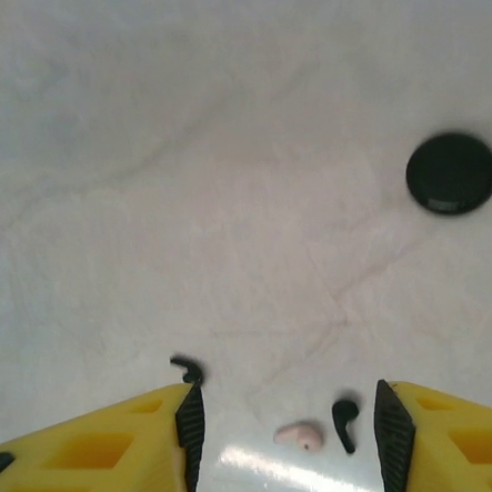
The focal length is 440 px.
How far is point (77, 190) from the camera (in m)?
0.386
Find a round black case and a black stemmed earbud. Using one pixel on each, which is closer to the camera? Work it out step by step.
Round black case: pixel (451, 173), depth ≈ 23.9 cm
Black stemmed earbud: pixel (187, 365), depth ≈ 31.6 cm
Compare the depths: 23.9 < 31.6
Answer: round black case
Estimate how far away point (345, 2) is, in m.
0.296
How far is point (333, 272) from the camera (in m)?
0.281
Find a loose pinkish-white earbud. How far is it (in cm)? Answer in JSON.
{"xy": [299, 434], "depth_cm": 28.0}
